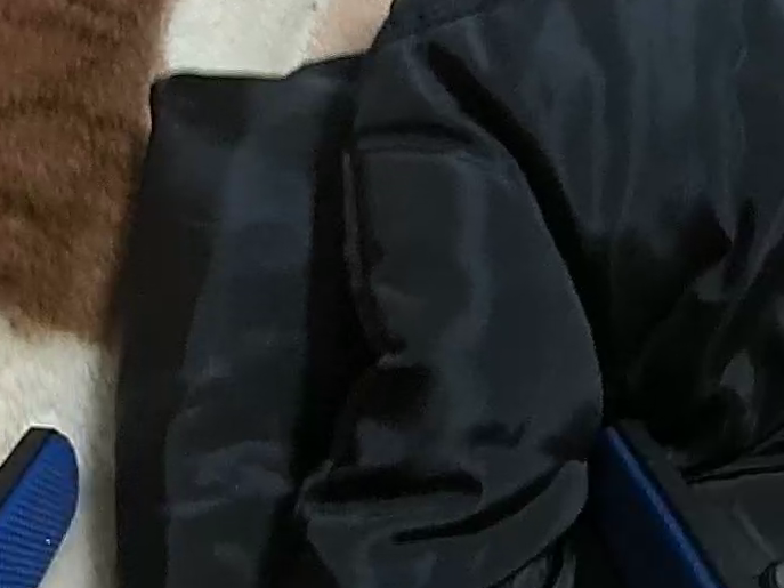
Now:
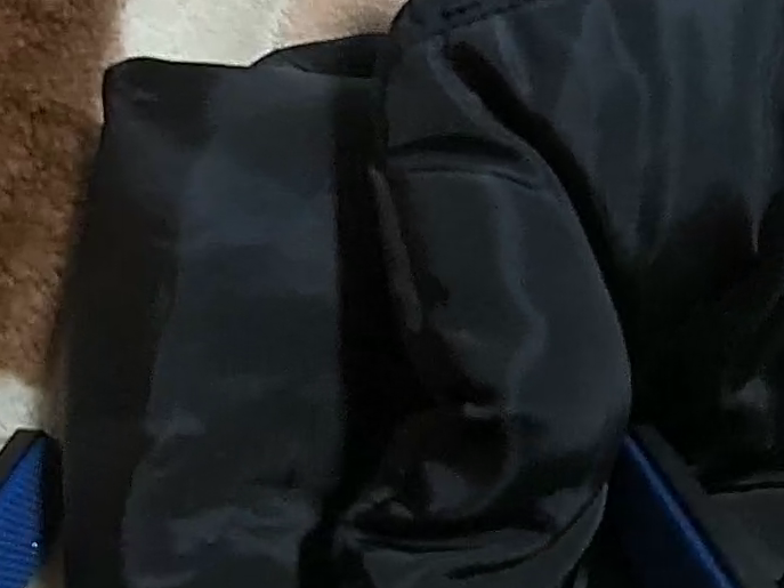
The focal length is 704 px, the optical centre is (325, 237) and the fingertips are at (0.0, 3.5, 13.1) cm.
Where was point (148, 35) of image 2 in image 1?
[190, 53]
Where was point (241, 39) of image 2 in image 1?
[273, 55]
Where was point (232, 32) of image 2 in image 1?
[264, 50]
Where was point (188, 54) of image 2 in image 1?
[226, 68]
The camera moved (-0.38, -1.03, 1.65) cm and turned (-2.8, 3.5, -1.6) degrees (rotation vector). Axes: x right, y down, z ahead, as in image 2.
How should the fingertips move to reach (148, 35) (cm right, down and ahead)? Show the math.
Same point in image 1: (190, 53)
Lens distortion: small
Corrected for the turn = (190, 53) rotated by (2.8, -3.5, 1.6) degrees = (148, 8)
Disparity in y = 8 - 35 = -27 px
Pixels from centre = 8 - 237 = -229 px
Depth = (focal length * move down - pixels from centre * move ahead) / disparity = (704 * (-1.03) - (-229) * 1.65) / (-27) = (-725.12 - (-377.85)) / (-27) = -347.27 / (-27) = 12.9 cm
Right of the camera ≈ -3.4 cm
Down from the camera ≈ -3.9 cm
From the fingertips = (right, down, depth) - fingertips = (-3.4, -3.9, 12.9) - (0.0, 3.5, 13.1) = (-3.4, -7.4, -0.2) cm
Between the fingers? no
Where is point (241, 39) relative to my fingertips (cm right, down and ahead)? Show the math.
Same point in image 1: (273, 55)
Lens distortion: small
Corrected for the turn = (273, 55) rotated by (2.8, -3.5, 1.6) degrees = (234, 14)
Disparity in y = 14 - 39 = -25 px
Pixels from centre = 14 - 237 = -223 px
Depth = (focal length * move down - pixels from centre * move ahead) / disparity = (704 * (-1.03) - (-223) * 1.65) / (-25) = (-725.12 - (-367.95)) / (-25) = -357.17 / (-25) = 14.3 cm
Right of the camera ≈ -1.8 cm
Down from the camera ≈ -4.2 cm
From the fingertips = (right, down, depth) - fingertips = (-1.8, -4.2, 14.3) - (0.0, 3.5, 13.1) = (-1.8, -7.7, 1.2) cm
Between the fingers? no
